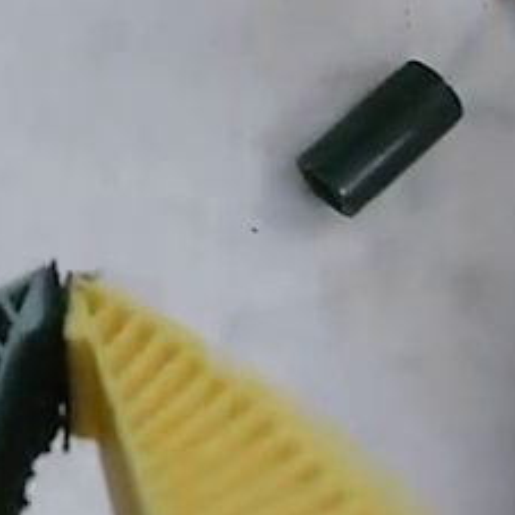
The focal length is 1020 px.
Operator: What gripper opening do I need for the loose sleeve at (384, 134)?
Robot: Probably around 0.7 in.
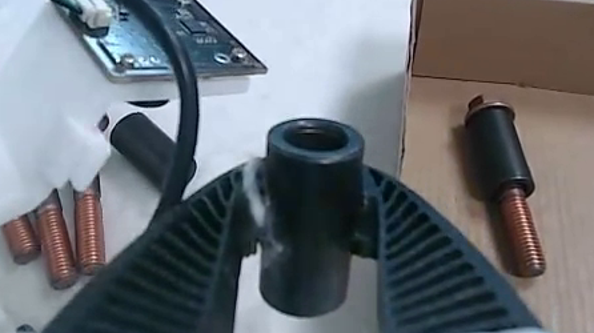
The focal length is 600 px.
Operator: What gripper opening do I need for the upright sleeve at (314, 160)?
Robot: Probably around 0.8 in.
